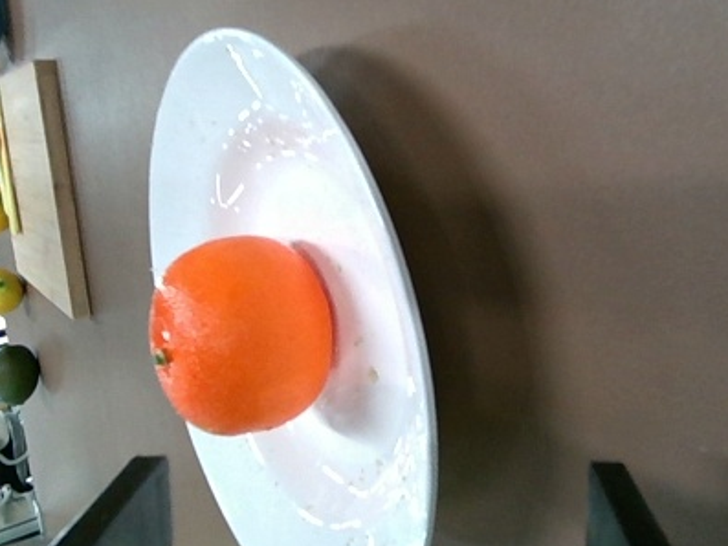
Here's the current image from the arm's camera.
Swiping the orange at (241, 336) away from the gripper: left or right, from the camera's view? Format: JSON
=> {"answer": "left"}
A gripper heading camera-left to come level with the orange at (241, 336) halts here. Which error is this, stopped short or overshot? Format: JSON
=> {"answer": "stopped short"}
